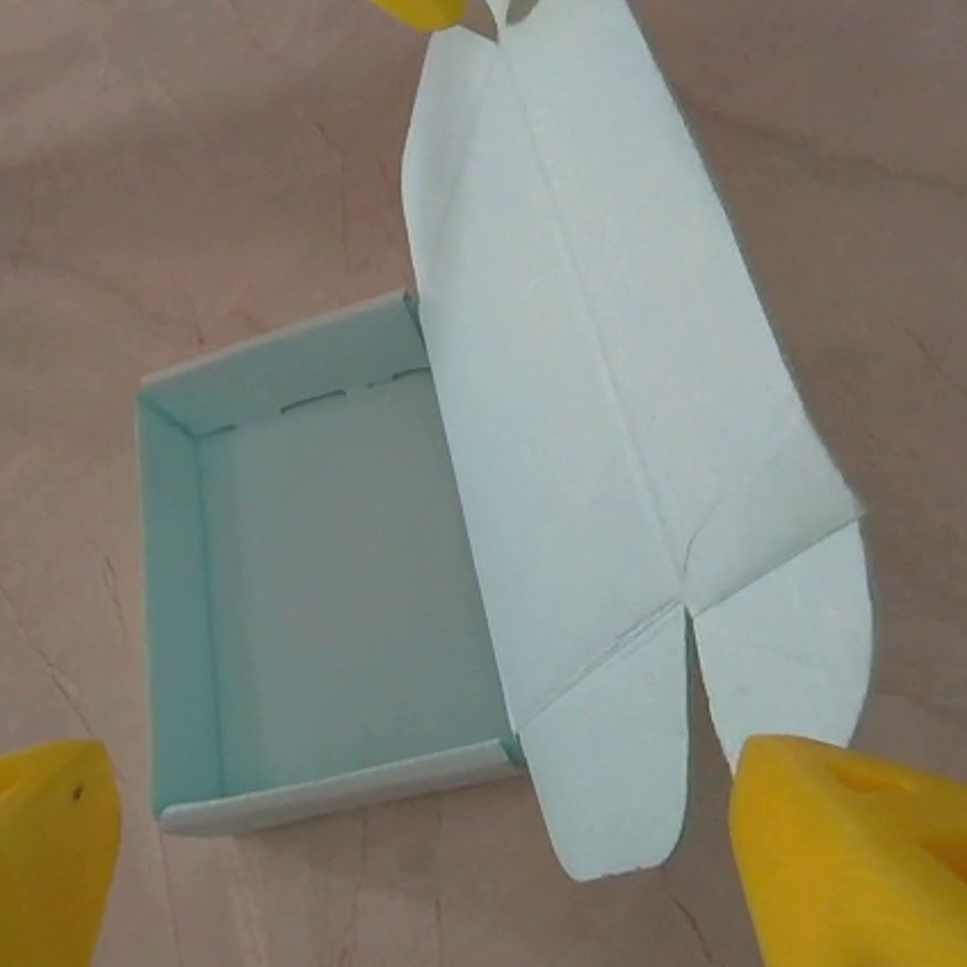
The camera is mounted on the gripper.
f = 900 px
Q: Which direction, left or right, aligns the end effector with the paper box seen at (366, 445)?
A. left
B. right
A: A. left
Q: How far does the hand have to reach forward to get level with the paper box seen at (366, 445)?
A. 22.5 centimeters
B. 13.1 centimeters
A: A. 22.5 centimeters
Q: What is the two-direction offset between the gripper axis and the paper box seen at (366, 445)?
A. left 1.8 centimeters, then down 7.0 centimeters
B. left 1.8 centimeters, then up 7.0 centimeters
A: A. left 1.8 centimeters, then down 7.0 centimeters
